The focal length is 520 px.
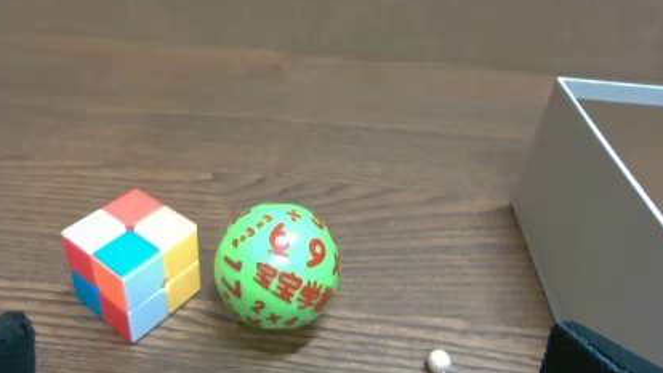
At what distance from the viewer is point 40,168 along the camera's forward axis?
1.231 ft

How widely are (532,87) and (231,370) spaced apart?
450 mm

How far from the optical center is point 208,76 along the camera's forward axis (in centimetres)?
52.3

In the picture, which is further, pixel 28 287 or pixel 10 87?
pixel 10 87

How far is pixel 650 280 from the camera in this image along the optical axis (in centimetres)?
23.4

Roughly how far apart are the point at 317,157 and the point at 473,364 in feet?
0.657

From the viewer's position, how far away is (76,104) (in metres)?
0.455

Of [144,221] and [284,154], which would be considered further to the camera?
[284,154]

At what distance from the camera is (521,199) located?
38.5cm

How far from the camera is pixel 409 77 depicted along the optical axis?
0.560 metres

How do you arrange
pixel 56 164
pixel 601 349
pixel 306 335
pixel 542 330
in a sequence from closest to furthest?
pixel 601 349
pixel 306 335
pixel 542 330
pixel 56 164

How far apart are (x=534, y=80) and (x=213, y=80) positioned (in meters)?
0.349

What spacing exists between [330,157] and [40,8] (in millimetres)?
400

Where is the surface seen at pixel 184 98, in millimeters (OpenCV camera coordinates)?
(-140, -84, 482)

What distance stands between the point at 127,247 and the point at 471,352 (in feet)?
0.616

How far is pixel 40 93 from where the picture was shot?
0.465 meters

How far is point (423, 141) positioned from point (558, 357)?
371mm

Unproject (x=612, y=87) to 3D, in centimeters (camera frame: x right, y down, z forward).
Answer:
(17.7, -6.3, 33.7)

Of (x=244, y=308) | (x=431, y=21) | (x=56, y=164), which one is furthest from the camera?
(x=431, y=21)

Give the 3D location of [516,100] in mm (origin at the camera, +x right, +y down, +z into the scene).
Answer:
(188, -89, 542)

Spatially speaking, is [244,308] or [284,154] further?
[284,154]

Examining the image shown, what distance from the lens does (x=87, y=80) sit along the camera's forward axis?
49.4 centimetres

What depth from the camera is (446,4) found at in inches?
21.97
